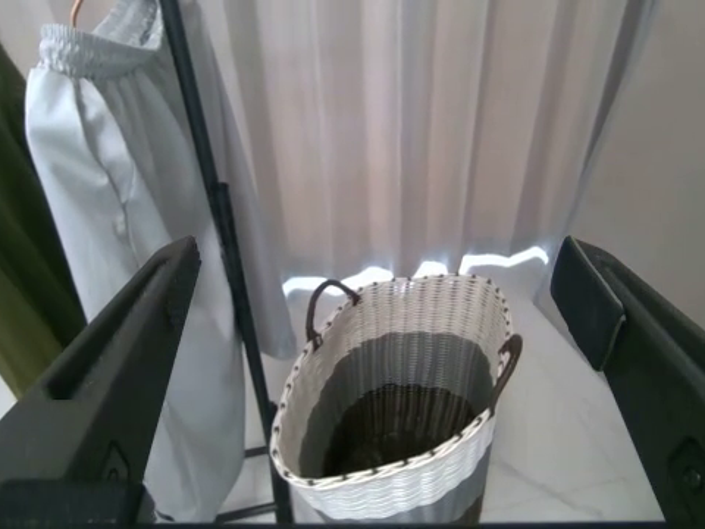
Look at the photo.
Q: How much farther into the scene does point (489, 153) lie than point (373, 382)? Tell me briefly.
A: That's about 15.5 inches.
Q: How much farther into the scene does point (463, 102) lie than point (552, 487)? Tell me briefly.
A: That's about 10.6 inches.
Q: Of the two, point (476, 301) and point (511, 422), which is closest to the camera? Tell me briefly.
A: Point (476, 301) is nearer the lens.
Q: How far do you reckon point (463, 102) is from point (511, 422)? Tell me briefly.
A: Around 34.1 inches.
Q: Please give distance of point (320, 41) from point (552, 487). Tell me briefly.
A: ~46.7 inches
Q: Say whether point (320, 41) is located less than 100 inches from the camera that shot this. Answer yes or no.
A: yes
